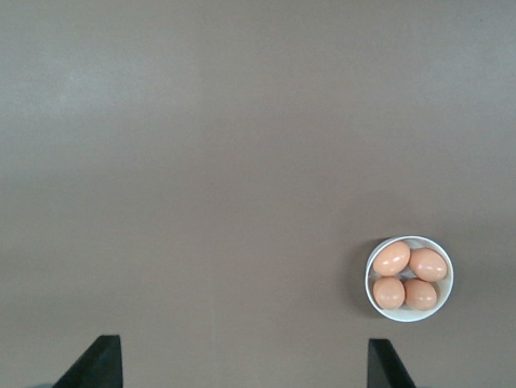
Which way should I slide the crop box to centre the white bowl at pixel <405, 314>, right or left?
right
If a gripper is opened to exactly fit the smooth orange-tan egg at pixel <393, 258> and then used on the white bowl at pixel <405, 314>, would the opening be too narrow or too wide?
too narrow
Would a computed width ratio of the smooth orange-tan egg at pixel <393, 258> over the white bowl at pixel <405, 314> above one be a mistake?
yes
If the camera had to face away from the white bowl at pixel <405, 314>, which way would it rotate, right or left?
left
